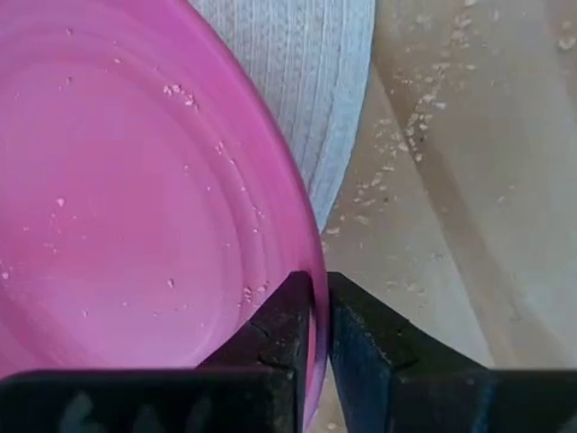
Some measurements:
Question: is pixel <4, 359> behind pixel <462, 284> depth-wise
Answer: yes

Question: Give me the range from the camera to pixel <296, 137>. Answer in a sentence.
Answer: It's 5 inches away.

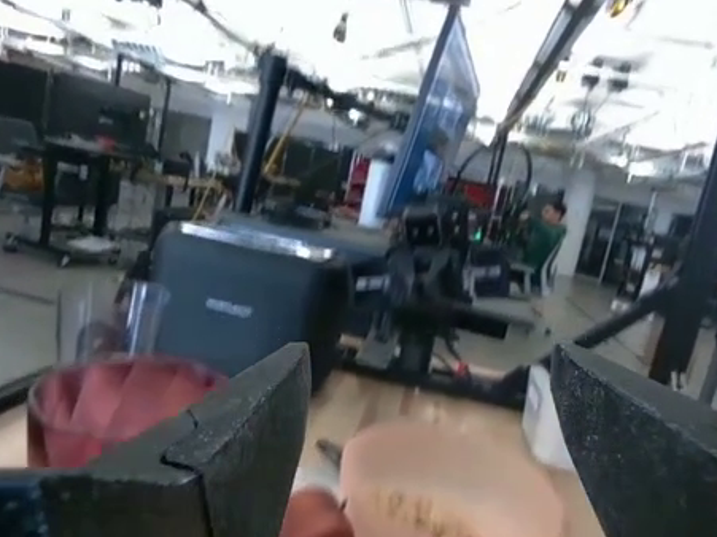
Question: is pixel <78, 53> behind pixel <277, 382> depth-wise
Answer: yes

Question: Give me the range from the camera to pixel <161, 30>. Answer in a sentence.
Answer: It's 198 inches away.

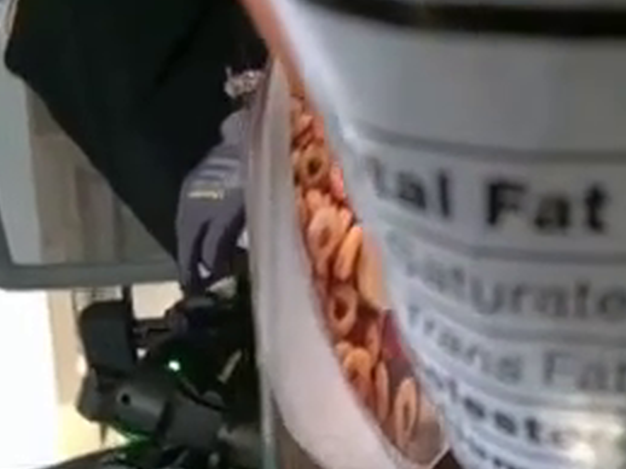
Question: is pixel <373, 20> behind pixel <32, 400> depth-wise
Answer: no

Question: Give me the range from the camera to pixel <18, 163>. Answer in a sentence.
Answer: It's 46 inches away.

